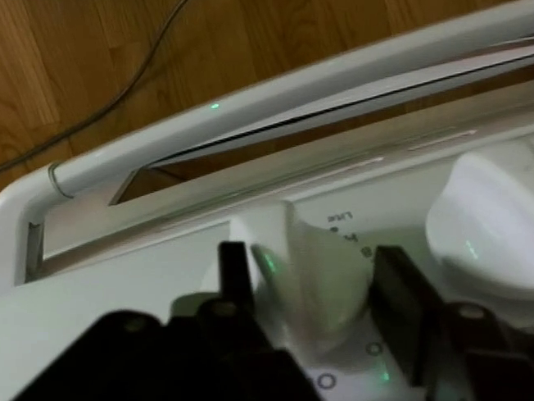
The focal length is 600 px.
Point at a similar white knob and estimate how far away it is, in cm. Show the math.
Position in the image: (312, 271)
Endpoints: (283, 201), (334, 346)
Size in the image = sqrt((334 - 283)^2 + (346 - 201)^2) = 154 px
True size ≈ 4.3 cm
Depth = focal length * true size / size in the image = 600 * 4.3 / 154 = 16.8 cm
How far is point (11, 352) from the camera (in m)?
0.20
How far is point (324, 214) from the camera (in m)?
0.22
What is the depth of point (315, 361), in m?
0.17
